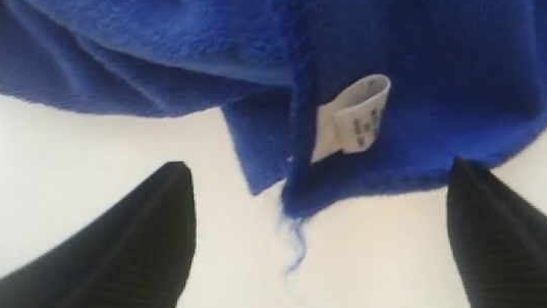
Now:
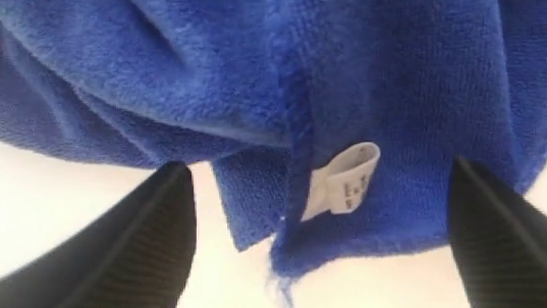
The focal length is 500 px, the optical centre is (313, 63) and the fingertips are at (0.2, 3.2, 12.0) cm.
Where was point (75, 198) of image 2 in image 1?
[90, 150]
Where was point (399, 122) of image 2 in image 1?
[411, 51]
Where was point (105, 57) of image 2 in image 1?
out of view
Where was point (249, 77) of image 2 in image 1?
[247, 9]
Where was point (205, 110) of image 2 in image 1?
[201, 46]
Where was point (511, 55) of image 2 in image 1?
out of view
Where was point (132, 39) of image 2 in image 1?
out of view
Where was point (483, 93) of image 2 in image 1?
[504, 15]
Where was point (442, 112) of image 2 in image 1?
[459, 39]
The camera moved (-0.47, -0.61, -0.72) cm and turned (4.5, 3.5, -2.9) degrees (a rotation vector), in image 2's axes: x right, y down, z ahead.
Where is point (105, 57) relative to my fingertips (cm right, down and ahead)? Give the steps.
Same point in image 1: out of view, so can't triangulate
Estimated depth ≈ 11.1 cm
Right of the camera = (x − centre x) × depth / focal length = (105 − 313) × 11.1 / 500 = -4.6 cm
Down from the camera = (y − centre y) × depth / focal length = (57 − 63) × 11.1 / 500 = -0.1 cm
From the fingertips = (right, down, depth) − fingertips = (-4.6, -0.1, 11.1) − (0.2, 3.2, 12.0) = (-4.8, -3.3, -0.9) cm
If I closed now, would that point be between the fingertips? no
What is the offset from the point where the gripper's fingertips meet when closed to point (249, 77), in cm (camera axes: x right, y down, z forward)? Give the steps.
Same point in image 1: (247, 9)
Lens distortion: small
With the camera's turn undone = (247, 9) rotated by (-4.5, -3.5, 2.9) degrees = (218, 44)
Disparity in y = 44 − 77 = -33 px
Pixels from centre = 44 − 63 = -19 px
Depth = (focal length × move down − pixels from centre × move ahead) / disparity = (500 × (-0.61) − (-19) × (-0.72)) / (-33) = (-305 − 13.68) / (-33) = -318.68 / (-33) = 9.7 cm
Right of the camera = (x − centre x) × depth / focal length = (249 − 313) × 9.7 / 500 = -1.2 cm
Down from the camera = (y − centre y) × depth / focal length = (77 − 63) × 9.7 / 500 = 0.3 cm
From the fingertips = (right, down, depth) − fingertips = (-1.2, 0.3, 9.7) − (0.2, 3.2, 12.0) = (-1.4, -2.9, -2.3) cm
If I closed now, would that point be between the fingertips? no
